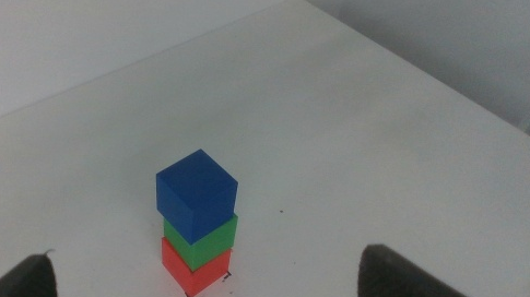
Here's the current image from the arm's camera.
Q1. What is the depth value of the green cube at 197,252? A rough figure will do.
A1. 45 centimeters.

Q2. Can you estimate how wide the blue cube at 197,187 actually is? A rough figure will do.
A2. 7 centimeters.

Q3. Quick one: depth of the blue cube at 197,187? A rough figure will do.
A3. 41 centimeters.

Q4. How distant is the green cube at 197,252 from the blue cube at 197,187? A rough figure will do.
A4. 7 centimeters.

